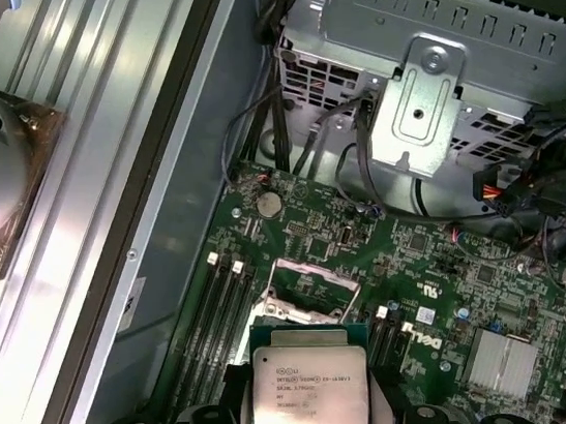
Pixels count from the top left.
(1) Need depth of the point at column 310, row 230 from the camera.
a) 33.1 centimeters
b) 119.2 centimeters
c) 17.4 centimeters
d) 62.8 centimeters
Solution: a
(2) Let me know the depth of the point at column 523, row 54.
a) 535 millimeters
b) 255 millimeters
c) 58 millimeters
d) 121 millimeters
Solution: b
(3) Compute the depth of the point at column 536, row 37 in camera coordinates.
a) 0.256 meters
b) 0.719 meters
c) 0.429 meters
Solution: a
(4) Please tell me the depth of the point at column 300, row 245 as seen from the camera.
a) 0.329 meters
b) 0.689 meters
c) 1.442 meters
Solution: a
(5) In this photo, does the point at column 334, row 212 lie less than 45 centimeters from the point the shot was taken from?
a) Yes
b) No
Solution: a
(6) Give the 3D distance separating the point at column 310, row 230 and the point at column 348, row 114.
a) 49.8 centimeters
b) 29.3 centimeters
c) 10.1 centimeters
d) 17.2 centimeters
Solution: c
